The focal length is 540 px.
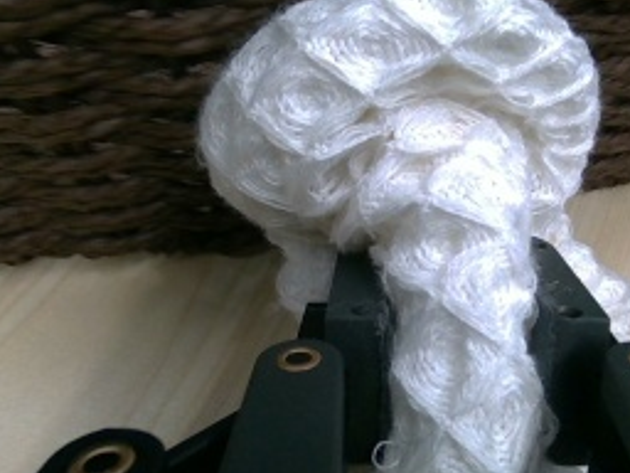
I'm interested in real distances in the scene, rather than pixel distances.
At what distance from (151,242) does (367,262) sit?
0.264 ft

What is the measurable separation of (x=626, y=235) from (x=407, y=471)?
13.0cm

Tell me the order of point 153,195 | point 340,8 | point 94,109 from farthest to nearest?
point 153,195, point 94,109, point 340,8

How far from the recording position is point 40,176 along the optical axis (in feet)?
0.40

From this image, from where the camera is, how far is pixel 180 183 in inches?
5.12

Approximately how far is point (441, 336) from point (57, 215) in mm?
102

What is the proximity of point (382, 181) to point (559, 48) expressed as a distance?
31 mm

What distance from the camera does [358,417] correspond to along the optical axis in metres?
0.08

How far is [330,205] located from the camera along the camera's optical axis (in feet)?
0.27

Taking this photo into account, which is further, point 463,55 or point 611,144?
point 611,144

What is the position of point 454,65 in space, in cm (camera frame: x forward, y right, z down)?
(7.2, 1.9, -2.4)

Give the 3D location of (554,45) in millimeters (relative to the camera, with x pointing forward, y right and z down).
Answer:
(71, 34, -27)

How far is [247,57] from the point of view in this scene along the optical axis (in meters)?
0.07

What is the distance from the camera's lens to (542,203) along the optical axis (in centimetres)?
8.8

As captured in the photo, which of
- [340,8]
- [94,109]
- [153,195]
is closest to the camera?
[340,8]

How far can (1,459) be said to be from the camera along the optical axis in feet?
0.44

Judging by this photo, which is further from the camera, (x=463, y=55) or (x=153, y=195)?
(x=153, y=195)

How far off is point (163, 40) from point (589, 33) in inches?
3.37

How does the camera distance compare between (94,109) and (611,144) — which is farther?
(611,144)

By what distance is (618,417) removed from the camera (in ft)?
0.20

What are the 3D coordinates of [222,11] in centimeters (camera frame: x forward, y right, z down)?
(7.6, -1.2, -3.1)

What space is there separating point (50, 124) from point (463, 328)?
88 mm

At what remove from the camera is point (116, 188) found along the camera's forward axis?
0.13 meters
